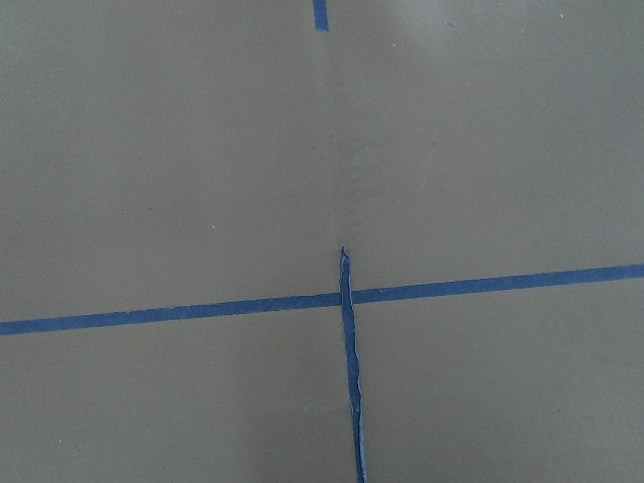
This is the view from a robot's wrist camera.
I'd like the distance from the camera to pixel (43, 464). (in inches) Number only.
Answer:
14.1
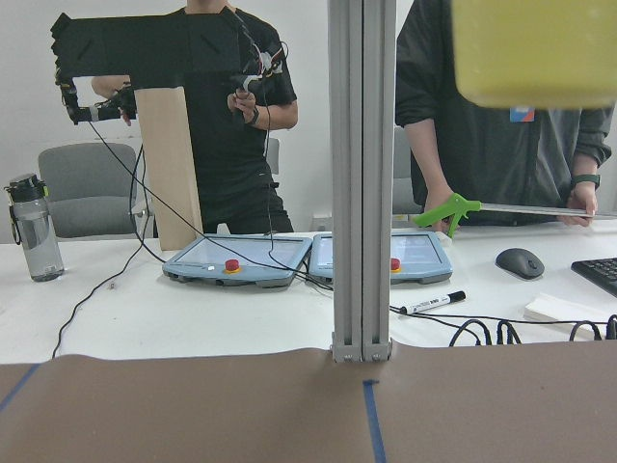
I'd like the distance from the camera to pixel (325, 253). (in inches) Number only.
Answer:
40.1
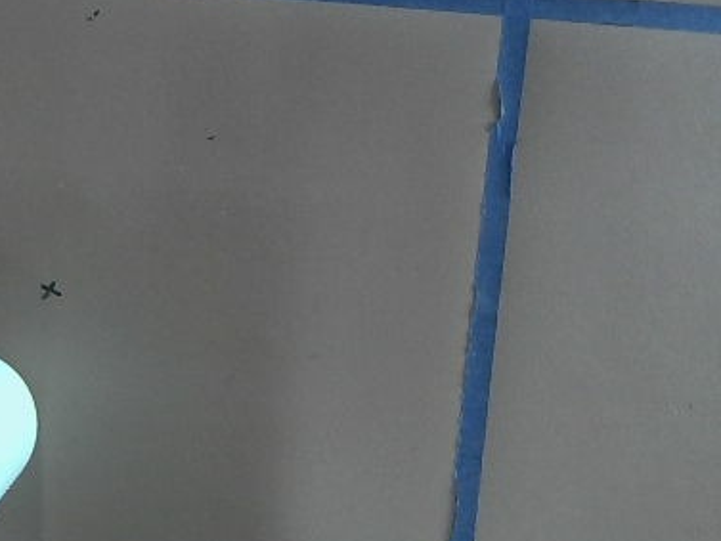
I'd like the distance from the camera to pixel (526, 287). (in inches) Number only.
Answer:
13.2
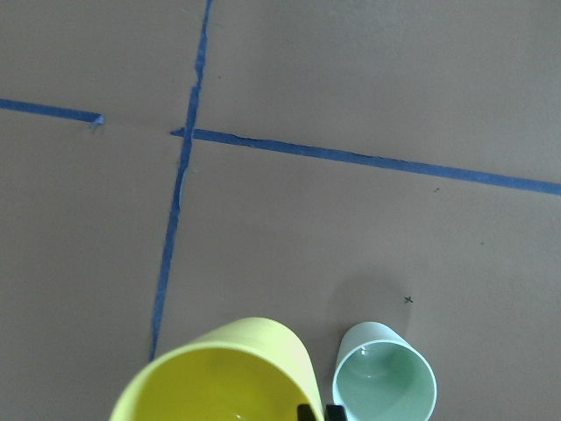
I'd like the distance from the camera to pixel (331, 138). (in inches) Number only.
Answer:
15.1
